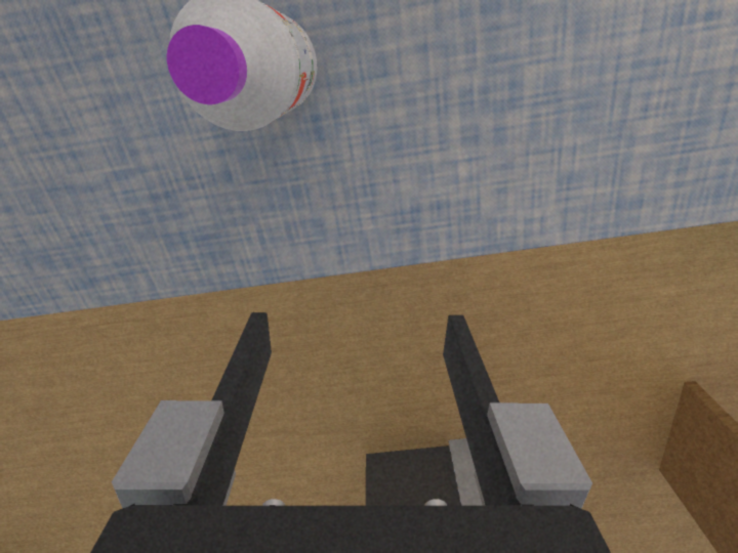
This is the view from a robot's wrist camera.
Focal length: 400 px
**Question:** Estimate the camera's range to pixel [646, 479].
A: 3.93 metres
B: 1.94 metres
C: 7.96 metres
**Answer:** B

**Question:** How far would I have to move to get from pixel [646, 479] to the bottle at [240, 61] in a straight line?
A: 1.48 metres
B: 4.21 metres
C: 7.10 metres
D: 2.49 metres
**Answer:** D

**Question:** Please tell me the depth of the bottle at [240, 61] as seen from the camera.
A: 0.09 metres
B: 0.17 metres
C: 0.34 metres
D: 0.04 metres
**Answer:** B

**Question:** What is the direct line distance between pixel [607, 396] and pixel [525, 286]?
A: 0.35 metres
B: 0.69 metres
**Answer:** B

